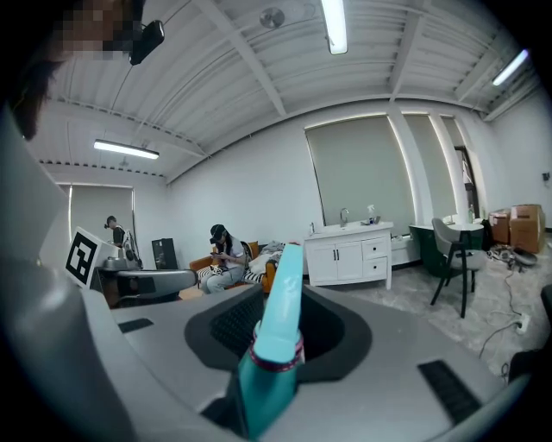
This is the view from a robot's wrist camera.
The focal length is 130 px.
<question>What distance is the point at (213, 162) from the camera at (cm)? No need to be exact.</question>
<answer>271 centimetres.</answer>
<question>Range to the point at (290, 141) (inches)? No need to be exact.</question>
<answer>81 inches.</answer>
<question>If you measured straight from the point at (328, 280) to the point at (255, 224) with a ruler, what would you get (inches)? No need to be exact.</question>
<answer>59 inches.</answer>
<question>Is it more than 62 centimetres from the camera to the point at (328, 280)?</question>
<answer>Yes.</answer>
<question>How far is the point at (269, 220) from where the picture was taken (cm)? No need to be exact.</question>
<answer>224 centimetres.</answer>
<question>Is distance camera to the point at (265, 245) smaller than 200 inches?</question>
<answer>Yes.</answer>
